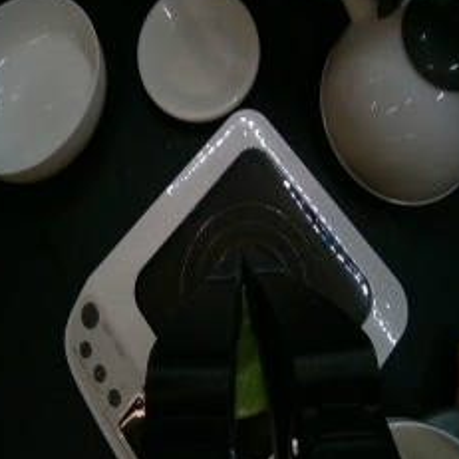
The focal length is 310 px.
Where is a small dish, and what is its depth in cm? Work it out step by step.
Pixel: (203, 46)
Edge pixels: (138, 52), (259, 52)
Size in pixels = 259 - 138 = 121 px
Real size ≈ 9.6 cm
Distance = focal length * real size / size in pixels = 310 * 9.6 / 121 = 24.6 cm
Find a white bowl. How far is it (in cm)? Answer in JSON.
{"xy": [32, 84], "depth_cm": 24.5}
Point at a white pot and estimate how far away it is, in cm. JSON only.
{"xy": [410, 94], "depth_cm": 18.6}
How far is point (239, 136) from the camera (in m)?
0.206
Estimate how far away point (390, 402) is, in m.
0.194
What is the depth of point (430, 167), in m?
0.197
